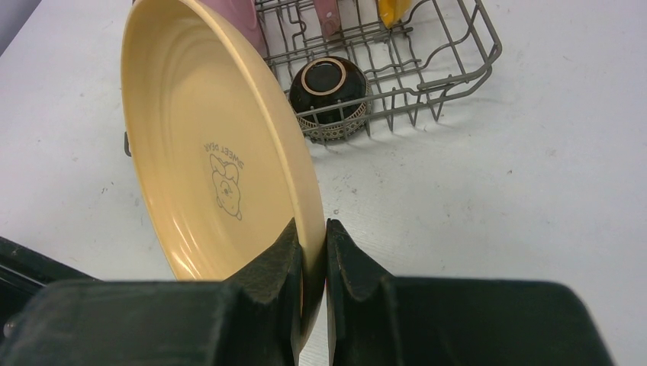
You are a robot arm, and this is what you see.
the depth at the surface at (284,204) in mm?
~157mm
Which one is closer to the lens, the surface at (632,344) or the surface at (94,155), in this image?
the surface at (632,344)
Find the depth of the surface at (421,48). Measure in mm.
~462mm
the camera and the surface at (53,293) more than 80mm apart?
nope
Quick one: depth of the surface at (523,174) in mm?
~383mm
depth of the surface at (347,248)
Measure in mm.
~103mm
